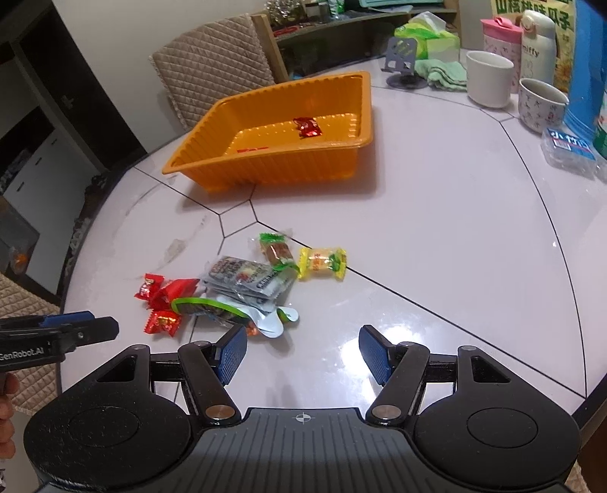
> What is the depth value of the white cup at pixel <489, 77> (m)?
0.295 m or so.
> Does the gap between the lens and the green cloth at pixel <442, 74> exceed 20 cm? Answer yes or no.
yes
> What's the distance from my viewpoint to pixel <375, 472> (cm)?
Looks like 3.9 cm.
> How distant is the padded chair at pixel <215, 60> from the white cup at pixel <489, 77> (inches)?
Straight line: 39.5 in.
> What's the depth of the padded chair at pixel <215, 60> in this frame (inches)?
Estimated at 34.6 in.
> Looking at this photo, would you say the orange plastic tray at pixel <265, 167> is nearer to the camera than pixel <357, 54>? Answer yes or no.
yes
